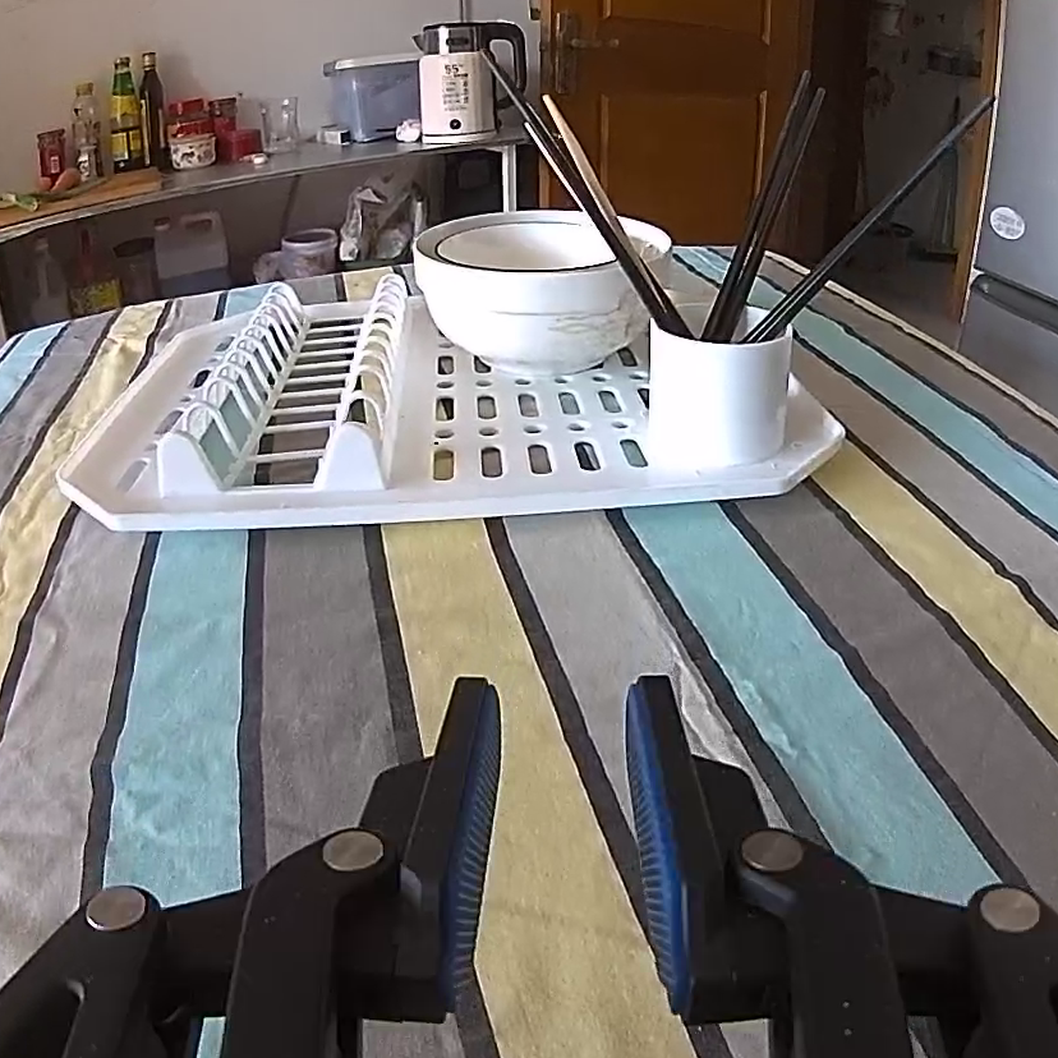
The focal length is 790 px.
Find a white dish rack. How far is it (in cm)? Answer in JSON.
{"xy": [291, 413], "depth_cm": 41.9}
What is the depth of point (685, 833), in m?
0.082
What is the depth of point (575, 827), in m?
0.211
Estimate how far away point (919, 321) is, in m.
2.827
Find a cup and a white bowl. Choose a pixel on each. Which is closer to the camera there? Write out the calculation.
Cup: at (717, 395), depth ~ 34.8 cm
White bowl: at (532, 291), depth ~ 40.0 cm
Depths: 34.8 < 40.0
Answer: cup
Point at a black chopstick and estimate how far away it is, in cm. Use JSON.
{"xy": [809, 285], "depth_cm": 34.7}
